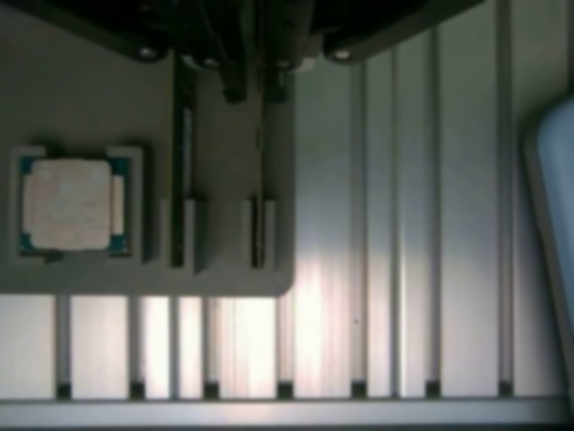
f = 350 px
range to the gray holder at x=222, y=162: 0.179 m.
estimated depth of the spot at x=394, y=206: 0.189 m.
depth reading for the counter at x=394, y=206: 0.189 m.
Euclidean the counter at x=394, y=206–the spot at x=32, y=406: 0.220 m.
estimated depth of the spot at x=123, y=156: 0.168 m.
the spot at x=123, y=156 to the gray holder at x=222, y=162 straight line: 0.047 m.
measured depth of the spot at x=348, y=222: 0.188 m.
